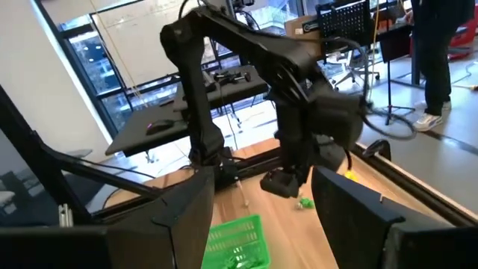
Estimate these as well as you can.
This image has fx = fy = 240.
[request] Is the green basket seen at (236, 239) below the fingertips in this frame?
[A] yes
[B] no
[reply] [A]
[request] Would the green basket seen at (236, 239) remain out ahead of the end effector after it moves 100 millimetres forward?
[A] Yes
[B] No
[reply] [A]
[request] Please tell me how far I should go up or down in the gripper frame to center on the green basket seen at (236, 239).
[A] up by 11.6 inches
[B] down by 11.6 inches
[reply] [B]
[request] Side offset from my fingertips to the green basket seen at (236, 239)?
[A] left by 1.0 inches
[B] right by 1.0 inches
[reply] [A]
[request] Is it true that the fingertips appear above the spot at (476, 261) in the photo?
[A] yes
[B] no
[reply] [A]
